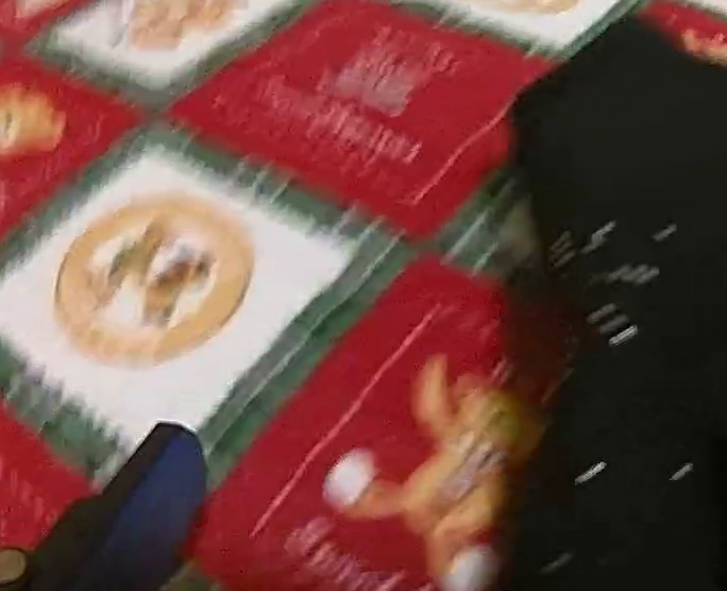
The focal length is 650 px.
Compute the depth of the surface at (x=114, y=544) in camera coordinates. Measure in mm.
about 87 millimetres
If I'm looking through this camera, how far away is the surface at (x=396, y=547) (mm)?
about 120 millimetres
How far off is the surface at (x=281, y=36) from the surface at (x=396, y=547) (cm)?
about 17.8 centimetres
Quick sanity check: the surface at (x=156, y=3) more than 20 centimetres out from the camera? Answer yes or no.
yes
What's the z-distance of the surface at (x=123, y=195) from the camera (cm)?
about 17.7 centimetres
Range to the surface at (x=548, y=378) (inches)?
about 5.5 inches
